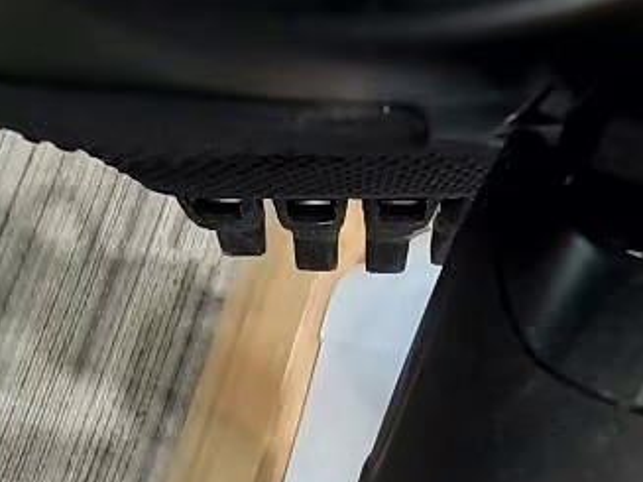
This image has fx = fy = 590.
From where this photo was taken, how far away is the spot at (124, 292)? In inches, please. Roughly 21.5 in from the viewpoint.
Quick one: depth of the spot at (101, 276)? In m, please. It's about 0.540 m away.
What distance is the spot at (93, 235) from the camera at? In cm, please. It's 54.3 cm away.
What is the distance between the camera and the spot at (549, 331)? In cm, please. I'd estimate 5.4 cm.
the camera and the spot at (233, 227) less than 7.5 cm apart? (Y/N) N
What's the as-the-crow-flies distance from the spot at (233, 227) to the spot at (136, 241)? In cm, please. Best guess: 40.9 cm.
